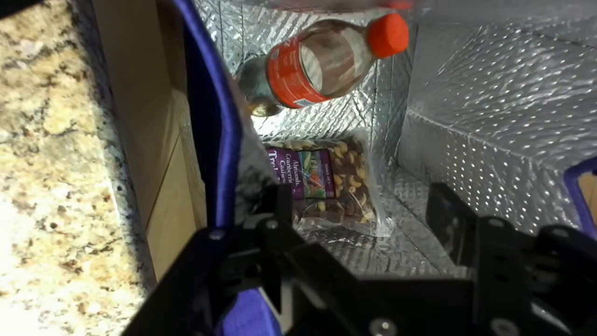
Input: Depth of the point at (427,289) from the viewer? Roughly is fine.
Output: The camera is 0.09 m from the point at (427,289).
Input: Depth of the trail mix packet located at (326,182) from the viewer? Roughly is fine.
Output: The camera is 0.44 m from the trail mix packet located at (326,182).
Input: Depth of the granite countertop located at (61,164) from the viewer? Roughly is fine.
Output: The camera is 0.24 m from the granite countertop located at (61,164).
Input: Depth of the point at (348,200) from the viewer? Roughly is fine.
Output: The camera is 0.44 m from the point at (348,200).
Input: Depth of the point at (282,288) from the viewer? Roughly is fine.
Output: The camera is 0.10 m from the point at (282,288).
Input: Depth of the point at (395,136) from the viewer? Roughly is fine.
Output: The camera is 0.51 m from the point at (395,136).
